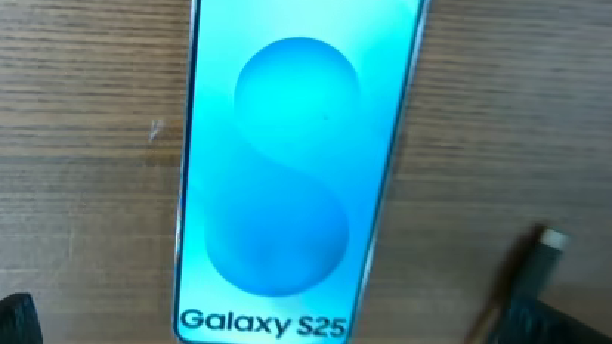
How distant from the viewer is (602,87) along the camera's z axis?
17.9 cm

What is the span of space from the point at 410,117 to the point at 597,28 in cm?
7.2

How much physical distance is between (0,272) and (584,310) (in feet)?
0.788

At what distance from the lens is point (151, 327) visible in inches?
7.44

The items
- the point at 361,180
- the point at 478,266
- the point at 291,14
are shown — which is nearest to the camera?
the point at 291,14

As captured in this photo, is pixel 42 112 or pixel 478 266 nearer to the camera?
pixel 42 112

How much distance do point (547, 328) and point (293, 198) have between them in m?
0.096

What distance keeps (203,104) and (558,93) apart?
0.127 m

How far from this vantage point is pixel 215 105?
0.152 m

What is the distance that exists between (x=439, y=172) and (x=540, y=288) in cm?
7.0

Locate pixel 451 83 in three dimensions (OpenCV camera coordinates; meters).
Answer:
(0.051, -0.031, 0.169)

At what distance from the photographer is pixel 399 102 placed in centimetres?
15.8

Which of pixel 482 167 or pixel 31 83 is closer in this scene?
pixel 31 83

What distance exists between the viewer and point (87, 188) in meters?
0.164

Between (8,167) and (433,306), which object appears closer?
(8,167)

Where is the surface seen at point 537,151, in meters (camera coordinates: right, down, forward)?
(0.087, -0.008, 0.185)

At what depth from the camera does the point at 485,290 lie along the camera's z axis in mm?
206

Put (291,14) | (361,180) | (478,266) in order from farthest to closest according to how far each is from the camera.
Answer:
(478,266), (361,180), (291,14)

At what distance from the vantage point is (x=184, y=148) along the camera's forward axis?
157mm

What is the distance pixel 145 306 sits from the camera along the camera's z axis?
18.5cm

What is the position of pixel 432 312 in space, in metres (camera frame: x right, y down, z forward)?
(0.053, 0.059, 0.207)

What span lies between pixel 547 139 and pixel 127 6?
6.13 inches

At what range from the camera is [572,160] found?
189mm
